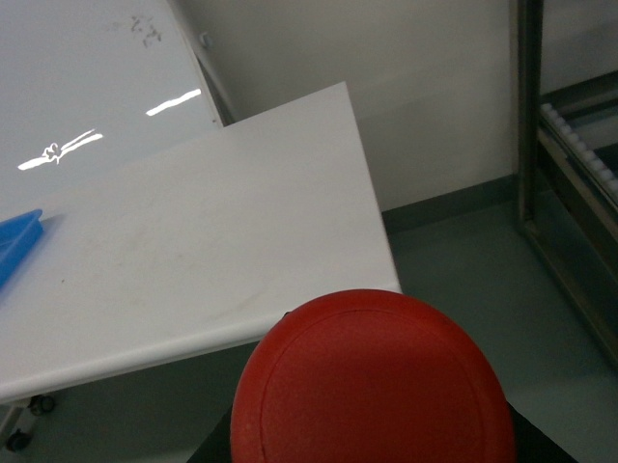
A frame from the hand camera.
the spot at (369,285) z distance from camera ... 338mm
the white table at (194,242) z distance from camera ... 500mm
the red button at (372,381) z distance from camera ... 65mm
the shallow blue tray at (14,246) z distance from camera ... 625mm
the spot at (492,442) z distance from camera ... 61mm
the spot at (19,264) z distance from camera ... 637mm
